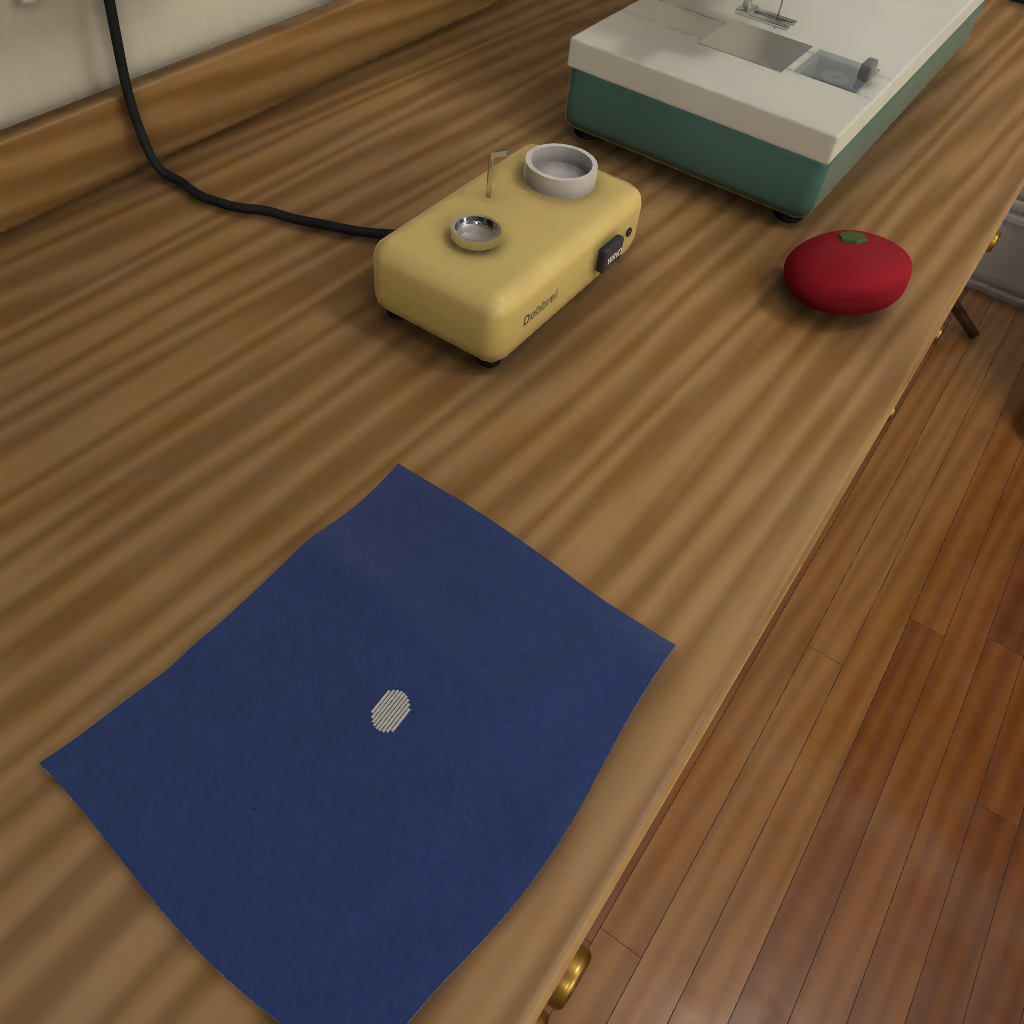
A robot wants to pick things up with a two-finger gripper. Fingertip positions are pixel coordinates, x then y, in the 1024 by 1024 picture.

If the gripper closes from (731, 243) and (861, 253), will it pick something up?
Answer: No

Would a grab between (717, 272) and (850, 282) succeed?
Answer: No

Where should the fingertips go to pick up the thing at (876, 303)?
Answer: [[767, 263], [910, 313]]

